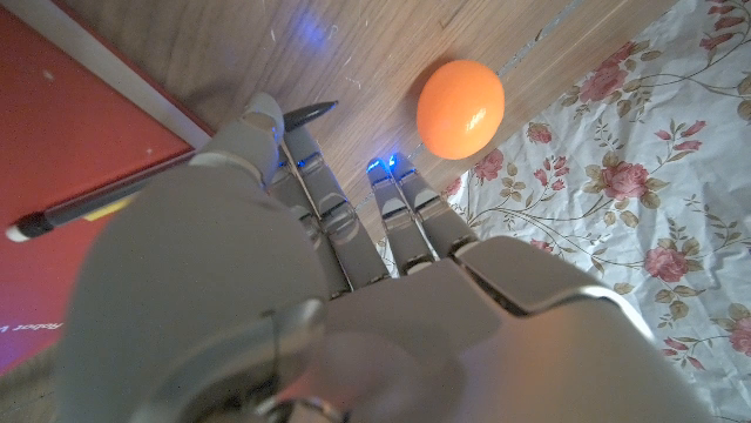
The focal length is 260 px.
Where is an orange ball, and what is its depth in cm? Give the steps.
Pixel: (460, 108)
Endpoints: (417, 109), (503, 109)
Span in the image = 503 − 417 = 86 px
Actual span ≈ 7.0 cm
Depth = focal length × actual span / span in the image = 260 × 7.0 / 86 = 21.2 cm
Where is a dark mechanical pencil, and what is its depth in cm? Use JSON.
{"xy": [70, 212], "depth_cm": 11.9}
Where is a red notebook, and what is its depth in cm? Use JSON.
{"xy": [70, 107], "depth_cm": 9.0}
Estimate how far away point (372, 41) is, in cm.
17.6
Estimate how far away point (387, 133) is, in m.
0.28
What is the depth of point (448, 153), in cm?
23.7
